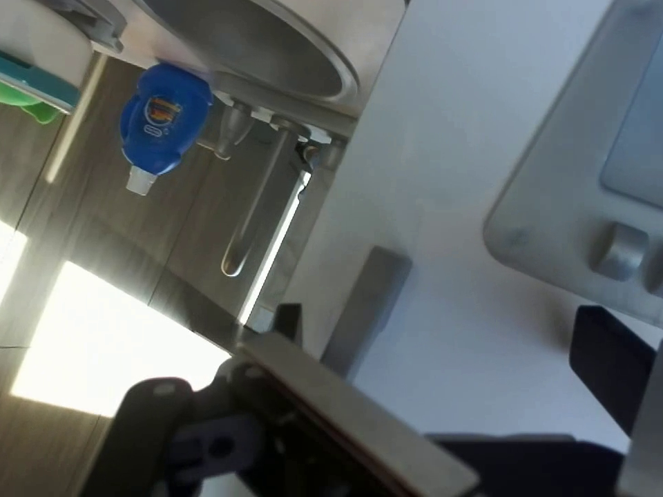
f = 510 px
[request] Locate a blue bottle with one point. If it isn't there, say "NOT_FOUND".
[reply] (165, 117)
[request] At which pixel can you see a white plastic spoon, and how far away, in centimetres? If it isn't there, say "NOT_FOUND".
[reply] NOT_FOUND
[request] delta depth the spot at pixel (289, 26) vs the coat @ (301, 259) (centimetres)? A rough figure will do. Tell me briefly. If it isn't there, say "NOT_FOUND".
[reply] NOT_FOUND
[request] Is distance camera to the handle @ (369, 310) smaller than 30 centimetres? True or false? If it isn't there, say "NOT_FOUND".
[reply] True
